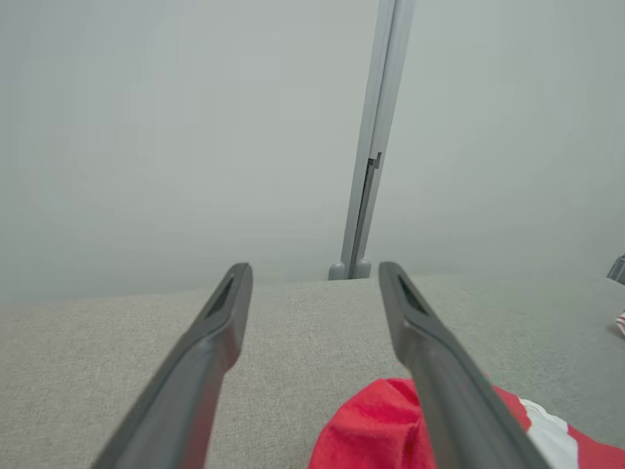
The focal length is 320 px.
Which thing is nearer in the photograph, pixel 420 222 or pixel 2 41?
pixel 2 41

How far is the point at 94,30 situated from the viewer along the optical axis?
44.1 centimetres

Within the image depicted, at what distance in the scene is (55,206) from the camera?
0.536m

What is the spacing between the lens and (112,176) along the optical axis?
54.1cm

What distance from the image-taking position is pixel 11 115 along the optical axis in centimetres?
45.7

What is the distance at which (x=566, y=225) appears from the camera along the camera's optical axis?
0.881 m

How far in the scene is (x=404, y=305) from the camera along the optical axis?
0.082 meters

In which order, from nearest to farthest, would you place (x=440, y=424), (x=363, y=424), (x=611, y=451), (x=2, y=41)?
(x=440, y=424)
(x=363, y=424)
(x=611, y=451)
(x=2, y=41)

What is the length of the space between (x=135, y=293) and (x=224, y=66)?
0.460 meters

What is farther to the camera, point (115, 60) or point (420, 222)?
point (420, 222)

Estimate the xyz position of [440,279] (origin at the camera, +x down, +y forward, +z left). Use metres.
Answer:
(0.071, 0.494, -0.198)

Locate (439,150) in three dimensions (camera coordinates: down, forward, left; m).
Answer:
(-0.188, 0.706, -0.284)

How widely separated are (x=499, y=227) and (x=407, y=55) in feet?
1.676

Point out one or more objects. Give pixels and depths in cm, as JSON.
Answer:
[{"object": "garment", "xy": [375, 430], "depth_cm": 17.9}]

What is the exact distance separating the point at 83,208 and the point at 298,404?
1.670ft

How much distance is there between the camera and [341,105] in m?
0.603

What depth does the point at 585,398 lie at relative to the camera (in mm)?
291

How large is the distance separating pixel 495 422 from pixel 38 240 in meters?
0.708
